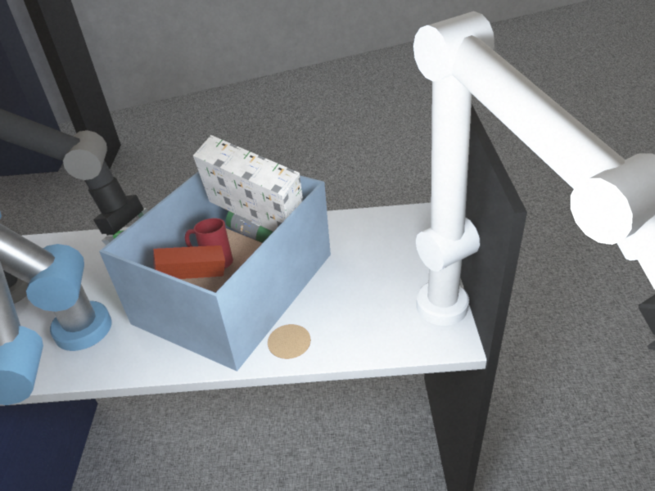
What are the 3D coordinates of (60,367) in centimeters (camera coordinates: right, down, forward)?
(-56.9, 26.0, 121.9)

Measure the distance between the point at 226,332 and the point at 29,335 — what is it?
0.354 meters

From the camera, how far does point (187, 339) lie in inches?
47.37

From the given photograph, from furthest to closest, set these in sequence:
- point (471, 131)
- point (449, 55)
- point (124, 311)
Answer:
1. point (124, 311)
2. point (471, 131)
3. point (449, 55)

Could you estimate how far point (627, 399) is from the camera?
1.980 metres

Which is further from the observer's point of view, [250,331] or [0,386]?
[250,331]

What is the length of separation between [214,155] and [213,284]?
0.942 ft

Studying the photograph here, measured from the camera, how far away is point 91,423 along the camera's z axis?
2052 mm

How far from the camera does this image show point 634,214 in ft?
2.163

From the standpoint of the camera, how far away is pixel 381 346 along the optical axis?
1202 millimetres

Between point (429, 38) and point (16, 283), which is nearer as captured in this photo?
point (429, 38)

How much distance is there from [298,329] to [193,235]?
1.218ft

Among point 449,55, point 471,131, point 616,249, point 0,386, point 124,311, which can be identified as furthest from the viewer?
point 616,249

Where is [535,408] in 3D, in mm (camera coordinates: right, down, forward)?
(719, 564, 1978)

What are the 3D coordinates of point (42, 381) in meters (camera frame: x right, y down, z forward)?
(-0.595, 0.284, 1.194)

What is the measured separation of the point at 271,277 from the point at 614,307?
1693mm

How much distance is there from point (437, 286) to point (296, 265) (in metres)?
0.315

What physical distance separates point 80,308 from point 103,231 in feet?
0.611

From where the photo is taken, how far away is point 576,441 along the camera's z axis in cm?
187.5

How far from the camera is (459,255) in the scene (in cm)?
112.2

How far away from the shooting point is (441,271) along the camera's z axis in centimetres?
116.1

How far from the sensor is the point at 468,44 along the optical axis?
33.97 inches

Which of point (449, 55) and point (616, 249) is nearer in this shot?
point (449, 55)
